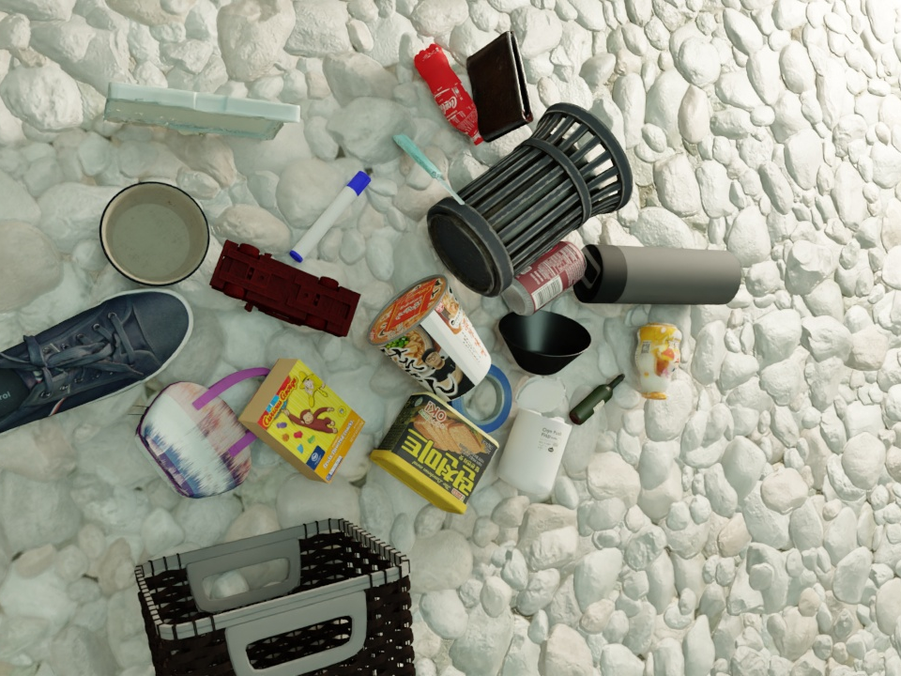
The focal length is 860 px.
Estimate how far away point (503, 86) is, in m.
1.118
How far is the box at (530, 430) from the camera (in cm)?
114.5
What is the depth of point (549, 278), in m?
1.135
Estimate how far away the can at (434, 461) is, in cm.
108.6
